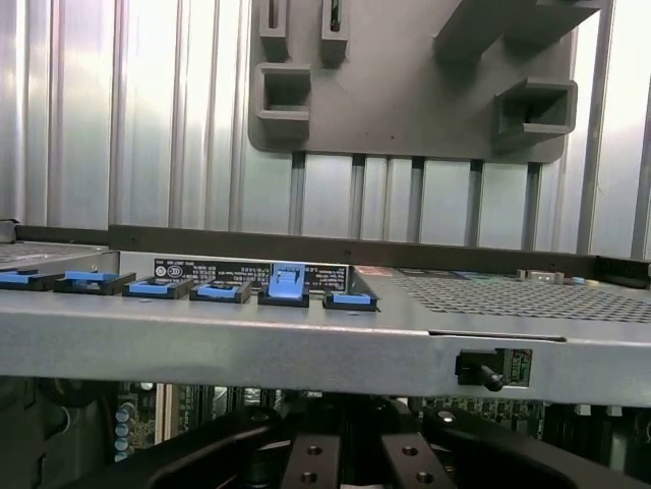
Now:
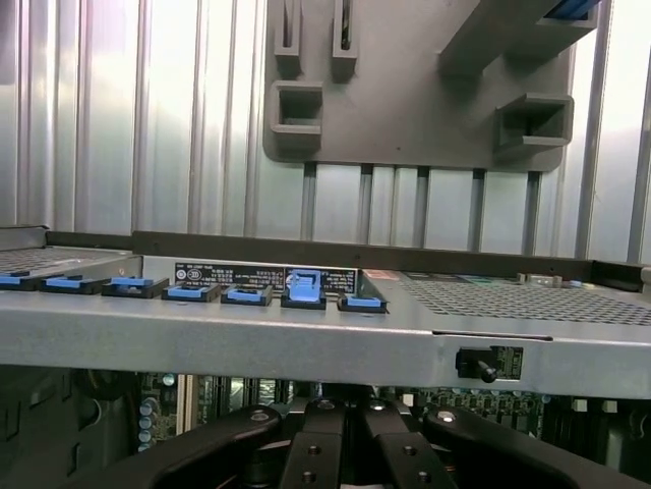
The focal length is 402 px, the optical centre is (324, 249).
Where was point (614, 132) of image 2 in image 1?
[618, 122]
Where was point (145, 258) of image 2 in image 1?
[122, 253]
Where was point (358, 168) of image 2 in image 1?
[349, 159]
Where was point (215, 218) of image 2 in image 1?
[197, 212]
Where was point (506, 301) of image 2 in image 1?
[508, 298]
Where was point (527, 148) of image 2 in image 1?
[528, 136]
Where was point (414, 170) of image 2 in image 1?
[408, 161]
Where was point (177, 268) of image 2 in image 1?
[156, 264]
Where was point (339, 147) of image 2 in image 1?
[328, 135]
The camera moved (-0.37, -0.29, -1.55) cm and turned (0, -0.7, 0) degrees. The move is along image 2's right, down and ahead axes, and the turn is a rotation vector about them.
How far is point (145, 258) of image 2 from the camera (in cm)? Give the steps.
Match in image 1: (122, 253)
Lens distortion: small
Corrected for the turn = (122, 253) rotated by (0, 0.7, 0) degrees = (128, 253)
Shift in x = 128 - 145 = -17 px
Pixels from centre = 128 - 324 = -196 px
Depth = (focal length * move right - pixels from centre * move ahead) / shift = (402 * (-0.37) - (-196) * (-1.55)) / (-17) = (-148.74 - 303.8) / (-17) = -452.54 / (-17) = 26.6 cm
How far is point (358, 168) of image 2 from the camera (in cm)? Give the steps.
Match in image 1: (349, 159)
Lens distortion: small
Corrected for the turn = (349, 159) rotated by (0, 0.7, 0) degrees = (354, 159)
Shift in y = 159 - 168 = -9 px, too small to triangulate
Estimated depth ~ 27.9 cm
